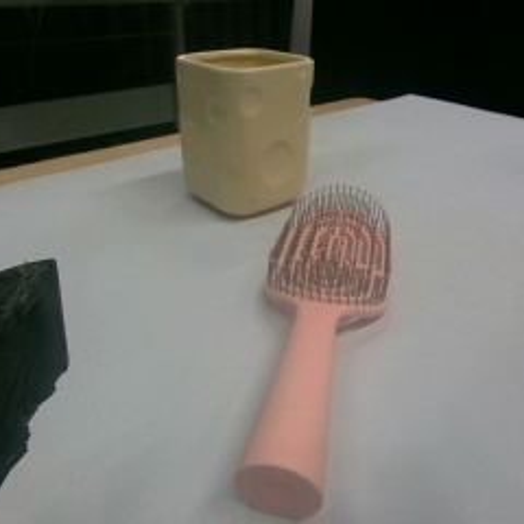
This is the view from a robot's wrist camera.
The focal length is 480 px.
Prompt: Which is nearer the right edge of the frame, the hairbrush or the cup?
Response: The hairbrush.

Prompt: Would moving the hairbrush a bit to the left, as the camera sees it, bring it sideways closer to the cup?
Response: Yes.

Prompt: With y measured upward from the image's bottom edge, which of the hairbrush or the cup comes first when sorting by y ascending?
Response: The hairbrush.

